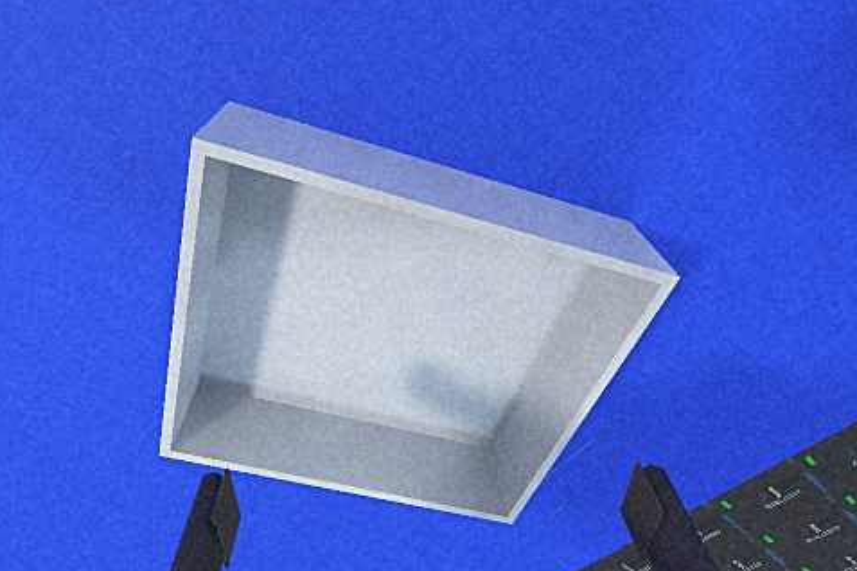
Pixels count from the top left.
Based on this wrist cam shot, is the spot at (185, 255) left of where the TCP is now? yes
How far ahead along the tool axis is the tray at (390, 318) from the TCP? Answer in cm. 8.8 cm
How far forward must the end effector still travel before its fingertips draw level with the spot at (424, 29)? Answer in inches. 3.6 in
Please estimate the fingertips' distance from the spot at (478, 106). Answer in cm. 11.8 cm
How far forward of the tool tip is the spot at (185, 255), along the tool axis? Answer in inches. 2.0 in
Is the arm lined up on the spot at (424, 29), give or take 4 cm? no
